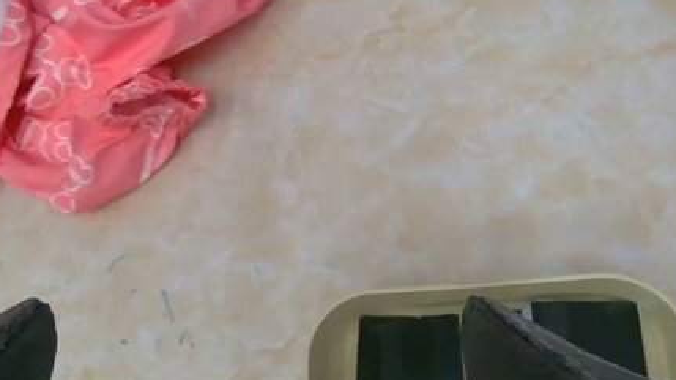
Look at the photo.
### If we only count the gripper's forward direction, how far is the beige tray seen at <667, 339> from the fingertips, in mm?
89 mm

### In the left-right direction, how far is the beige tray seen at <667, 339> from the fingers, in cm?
right by 19.7 cm

